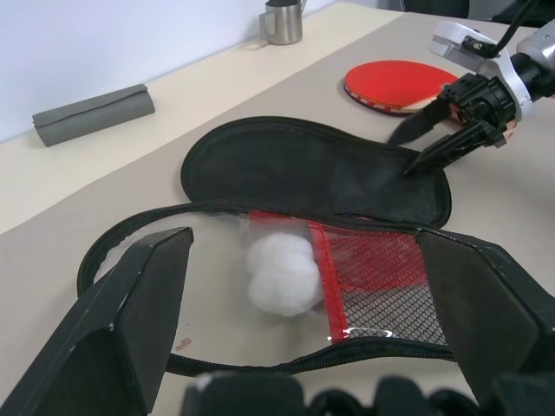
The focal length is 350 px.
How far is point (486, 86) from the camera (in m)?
0.30
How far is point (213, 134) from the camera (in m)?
0.42
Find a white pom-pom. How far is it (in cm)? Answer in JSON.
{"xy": [284, 288], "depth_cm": 22.6}
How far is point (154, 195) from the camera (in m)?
0.35
